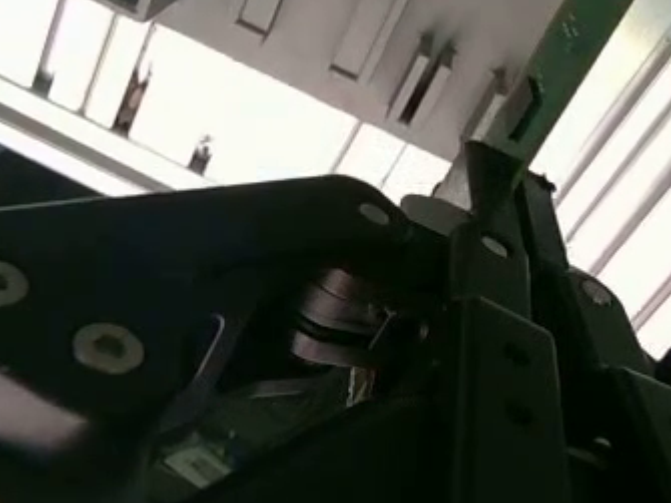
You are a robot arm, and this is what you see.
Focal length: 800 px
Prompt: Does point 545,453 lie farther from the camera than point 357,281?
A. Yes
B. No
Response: B

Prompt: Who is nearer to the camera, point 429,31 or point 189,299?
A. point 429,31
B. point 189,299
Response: B

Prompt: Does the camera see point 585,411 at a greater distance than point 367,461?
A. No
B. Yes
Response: B

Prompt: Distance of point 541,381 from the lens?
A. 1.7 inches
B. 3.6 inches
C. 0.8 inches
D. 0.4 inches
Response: B

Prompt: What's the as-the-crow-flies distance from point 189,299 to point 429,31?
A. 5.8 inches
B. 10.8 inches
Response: B

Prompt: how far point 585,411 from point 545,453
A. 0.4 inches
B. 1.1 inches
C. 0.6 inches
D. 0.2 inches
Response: B

